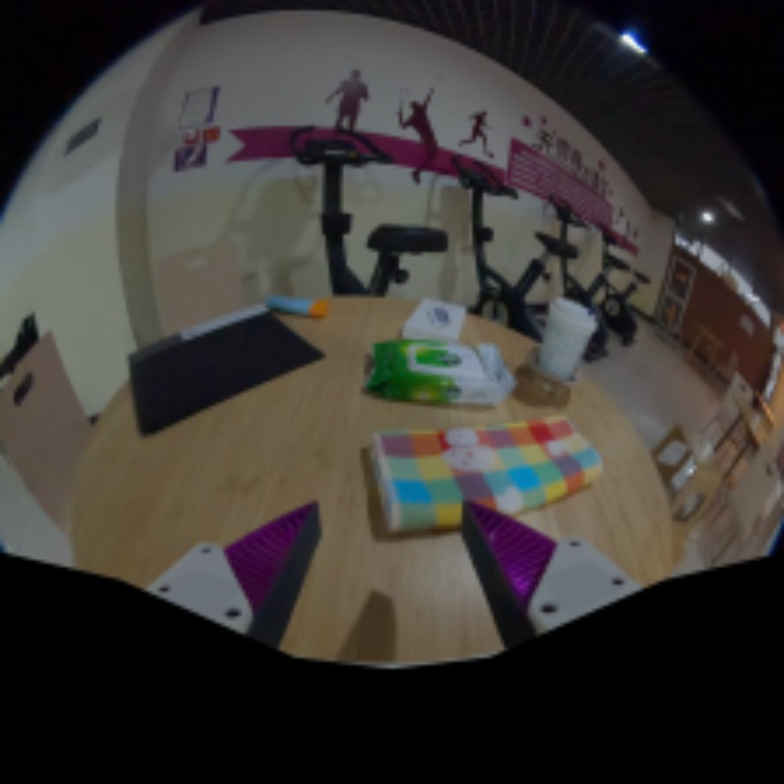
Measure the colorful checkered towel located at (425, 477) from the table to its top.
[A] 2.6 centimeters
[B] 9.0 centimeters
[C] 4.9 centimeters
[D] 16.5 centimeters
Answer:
[A] 2.6 centimeters
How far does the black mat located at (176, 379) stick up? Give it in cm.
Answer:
1.7 centimeters.
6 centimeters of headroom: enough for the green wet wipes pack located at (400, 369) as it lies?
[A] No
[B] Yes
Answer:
[B] Yes
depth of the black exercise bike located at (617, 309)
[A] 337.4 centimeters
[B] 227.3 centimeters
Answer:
[A] 337.4 centimeters
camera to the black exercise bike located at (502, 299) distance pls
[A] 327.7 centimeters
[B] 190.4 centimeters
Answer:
[B] 190.4 centimeters
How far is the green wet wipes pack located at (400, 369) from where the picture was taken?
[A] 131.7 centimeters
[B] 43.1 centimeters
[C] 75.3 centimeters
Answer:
[B] 43.1 centimeters
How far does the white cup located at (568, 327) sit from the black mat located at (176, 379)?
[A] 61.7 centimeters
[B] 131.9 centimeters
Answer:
[A] 61.7 centimeters
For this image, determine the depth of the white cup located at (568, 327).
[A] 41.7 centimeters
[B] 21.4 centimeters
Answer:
[A] 41.7 centimeters
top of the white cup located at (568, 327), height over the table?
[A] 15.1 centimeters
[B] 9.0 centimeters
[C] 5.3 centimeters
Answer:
[A] 15.1 centimeters
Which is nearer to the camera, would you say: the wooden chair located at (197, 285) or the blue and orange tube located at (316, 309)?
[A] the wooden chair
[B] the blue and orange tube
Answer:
[B] the blue and orange tube
